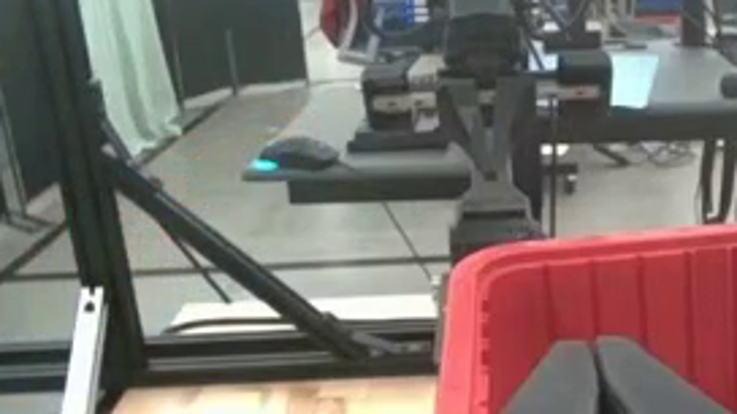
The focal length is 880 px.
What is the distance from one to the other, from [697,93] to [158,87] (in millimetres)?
4123

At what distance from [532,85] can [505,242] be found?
0.193m

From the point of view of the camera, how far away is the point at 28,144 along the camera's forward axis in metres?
3.808

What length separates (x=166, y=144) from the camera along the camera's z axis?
5020 millimetres

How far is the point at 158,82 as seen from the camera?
500.9 centimetres

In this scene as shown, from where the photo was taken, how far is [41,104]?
0.797 m

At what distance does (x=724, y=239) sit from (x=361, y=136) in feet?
2.837

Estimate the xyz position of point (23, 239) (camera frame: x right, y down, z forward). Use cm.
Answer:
(-134.3, 13.1, 373.5)

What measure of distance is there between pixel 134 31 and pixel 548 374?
491.6cm

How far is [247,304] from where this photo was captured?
39.54 inches

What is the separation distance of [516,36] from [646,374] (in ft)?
1.858

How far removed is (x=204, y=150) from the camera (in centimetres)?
485.6

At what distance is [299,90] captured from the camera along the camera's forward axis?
557.6 centimetres

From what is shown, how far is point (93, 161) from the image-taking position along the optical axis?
0.811 metres

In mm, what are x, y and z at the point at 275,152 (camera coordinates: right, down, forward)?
(-132, -79, 1340)

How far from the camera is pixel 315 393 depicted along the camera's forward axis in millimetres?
833

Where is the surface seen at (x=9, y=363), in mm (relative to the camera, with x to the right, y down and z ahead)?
(-355, 159, 949)
